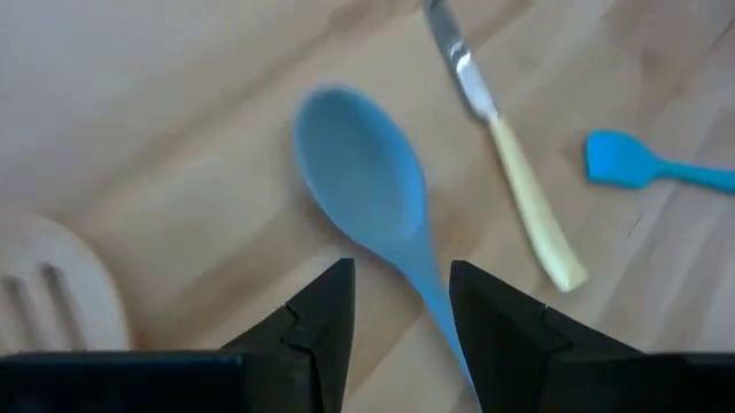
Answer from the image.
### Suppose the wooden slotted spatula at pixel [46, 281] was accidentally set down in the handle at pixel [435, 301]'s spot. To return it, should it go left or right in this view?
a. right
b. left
b.

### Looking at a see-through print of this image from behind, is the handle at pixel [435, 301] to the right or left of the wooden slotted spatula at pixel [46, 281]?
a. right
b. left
b.

